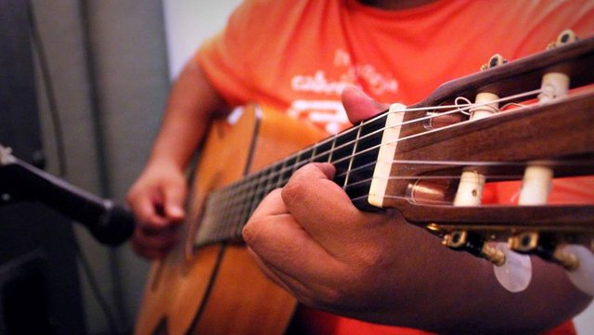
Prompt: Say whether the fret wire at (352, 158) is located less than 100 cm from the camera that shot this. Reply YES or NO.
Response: YES

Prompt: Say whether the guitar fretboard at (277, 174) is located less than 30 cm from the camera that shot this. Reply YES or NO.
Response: NO

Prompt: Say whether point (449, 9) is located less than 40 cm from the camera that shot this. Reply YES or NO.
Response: NO

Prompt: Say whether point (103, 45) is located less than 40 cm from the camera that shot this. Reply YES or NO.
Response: NO

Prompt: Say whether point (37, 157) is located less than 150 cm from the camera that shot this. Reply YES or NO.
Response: YES

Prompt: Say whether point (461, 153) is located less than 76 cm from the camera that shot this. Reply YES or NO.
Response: YES

